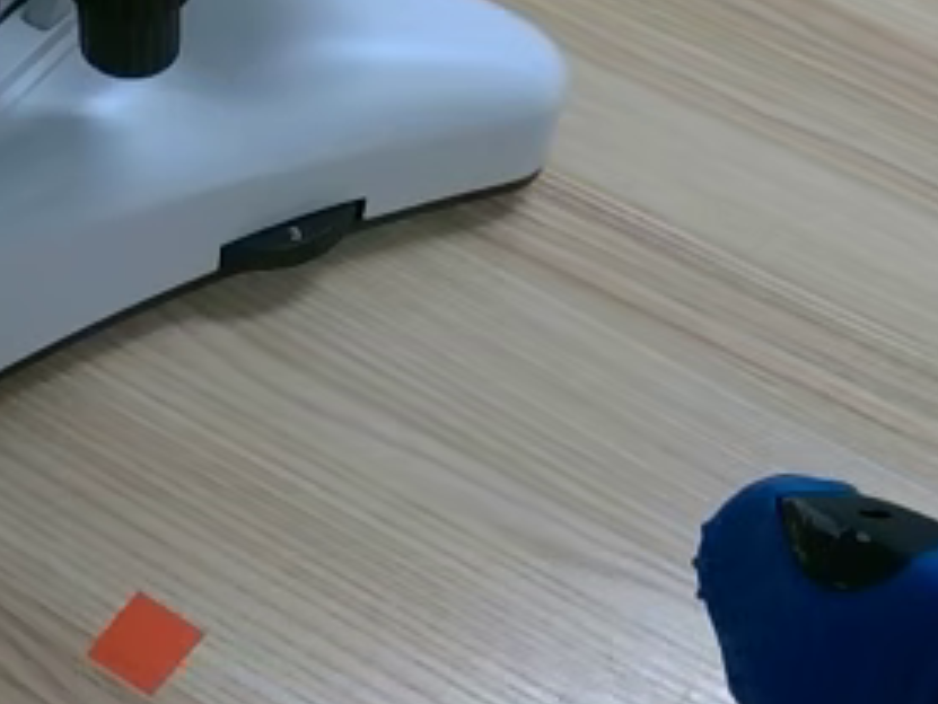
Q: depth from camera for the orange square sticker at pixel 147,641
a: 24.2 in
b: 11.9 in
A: b
